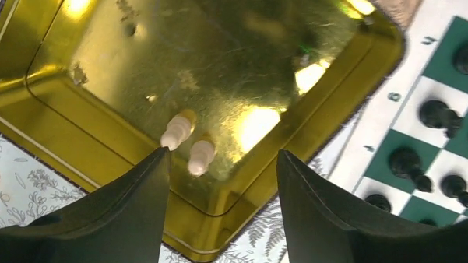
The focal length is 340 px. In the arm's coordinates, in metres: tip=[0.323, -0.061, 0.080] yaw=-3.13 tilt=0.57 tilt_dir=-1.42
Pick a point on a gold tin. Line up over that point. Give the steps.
Gold tin: at (167, 19)
Where the gripper would land: (236, 109)
Error right in the image ~ -0.043 m
Error up in the image ~ 0.057 m
Image right, in the arm's axes = (cos(yaw), sin(yaw)) = (cos(-3.13), sin(-3.13)) = (-1.000, -0.012)
Image up, in the arm's axes = (-sin(yaw), cos(yaw)) = (0.012, -1.000)
Move = error right * image right + error up * image up = -0.043 * (-1.000, -0.012) + 0.057 * (0.012, -1.000) = (0.044, -0.056) m
Goal = tip + move = (0.323, -0.061) + (0.044, -0.056) = (0.367, -0.117) m
Distance to move = sqrt(0.044**2 + (-0.056)**2) = 0.071 m
Lined up before moving (within 0.02 m)? 0.071 >= 0.02, so no
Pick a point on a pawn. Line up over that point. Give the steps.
Pawn: at (454, 184)
Where the gripper would land: (236, 109)
Error right in the image ~ 0.141 m
Error up in the image ~ -0.045 m
Image right, in the arm's axes = (cos(yaw), sin(yaw)) = (cos(-3.13), sin(-3.13)) = (-1.000, -0.012)
Image up, in the arm's axes = (-sin(yaw), cos(yaw)) = (0.012, -1.000)
Move = error right * image right + error up * image up = 0.141 * (-1.000, -0.012) + (-0.045) * (0.012, -1.000) = (-0.142, 0.043) m
Goal = tip + move = (0.323, -0.061) + (-0.142, 0.043) = (0.181, -0.018) m
Distance to move = sqrt((-0.142)**2 + 0.043**2) = 0.148 m
Lined up before moving (within 0.02 m)? 0.148 >= 0.02, so no
